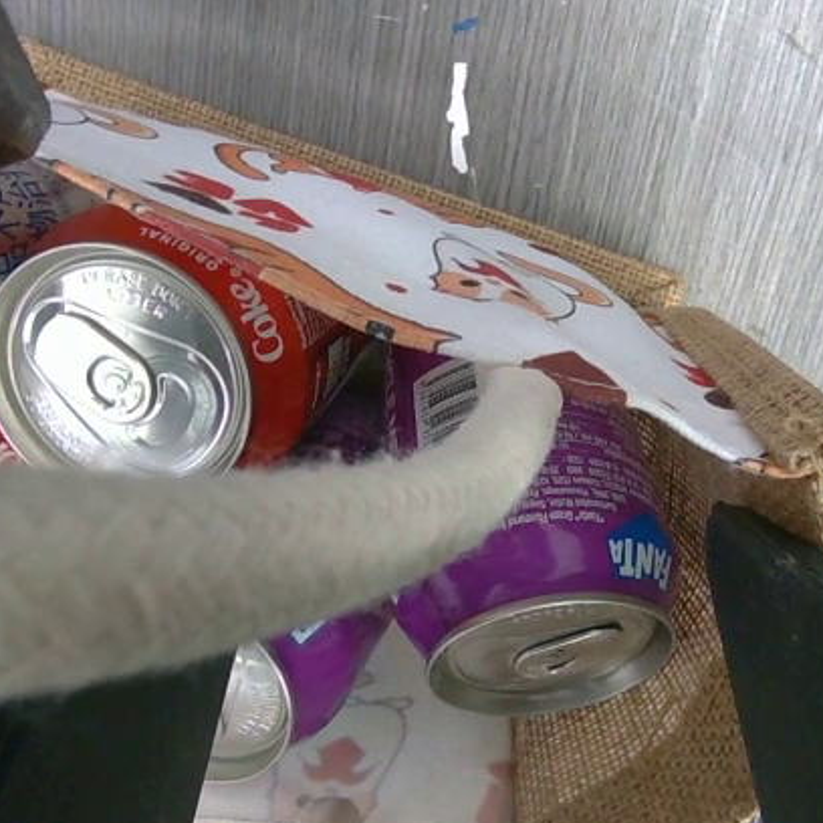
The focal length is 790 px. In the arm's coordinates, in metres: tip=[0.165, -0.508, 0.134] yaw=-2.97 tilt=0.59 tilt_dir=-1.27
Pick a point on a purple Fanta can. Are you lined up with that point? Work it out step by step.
Purple Fanta can: at (545, 620)
Where the gripper would land: (516, 366)
Gap right in the picture ≈ 0.013 m
Gap up in the picture ≈ -0.021 m
Picture right, in the arm's axes = (cos(yaw), sin(yaw)) = (cos(-2.97), sin(-2.97)) = (-0.985, -0.171)
Picture up, in the arm's axes = (-sin(yaw), cos(yaw)) = (0.171, -0.985)
Move = gap right × picture right + gap up × picture up = 0.013 × (-0.985, -0.171) + (-0.021) × (0.171, -0.985) = (-0.016, 0.018) m
New position = tip + move = (0.165, -0.508) + (-0.016, 0.018) = (0.149, -0.490) m
Distance to move = √((-0.016)² + 0.018²) = 0.024 m
Lined up (within 0.02 m)? 0.024 ≥ 0.02, so no
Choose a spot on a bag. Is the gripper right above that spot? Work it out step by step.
Bag: at (636, 785)
Where the gripper would land: (516, 366)
Gap right in the picture ≈ 0.033 m
Gap up in the picture ≈ -0.065 m
Picture right, in the arm's axes = (cos(yaw), sin(yaw)) = (cos(-2.97), sin(-2.97)) = (-0.985, -0.171)
Picture up, in the arm's axes = (-sin(yaw), cos(yaw)) = (0.171, -0.985)
Move = gap right × picture right + gap up × picture up = 0.033 × (-0.985, -0.171) + (-0.065) × (0.171, -0.985) = (-0.044, 0.058) m
New position = tip + move = (0.165, -0.508) + (-0.044, 0.058) = (0.121, -0.450) m
Distance to move = √((-0.044)² + 0.058²) = 0.073 m
Lined up (within 0.02 m)? 0.073 ≥ 0.02, so no
